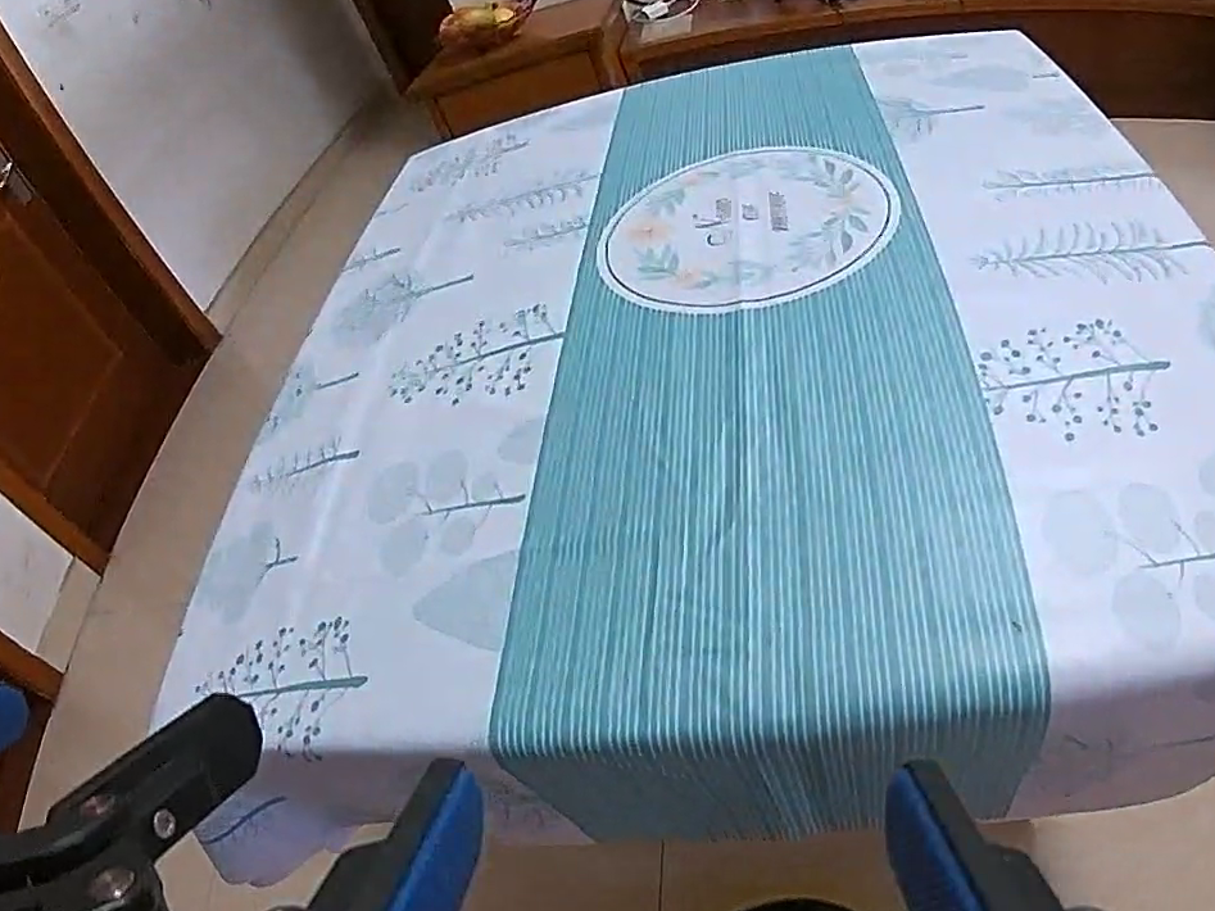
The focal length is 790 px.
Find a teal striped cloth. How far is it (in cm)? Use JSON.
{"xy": [776, 583], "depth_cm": 32.2}
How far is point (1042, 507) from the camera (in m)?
0.307
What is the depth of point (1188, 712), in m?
0.268
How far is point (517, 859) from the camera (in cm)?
94.5
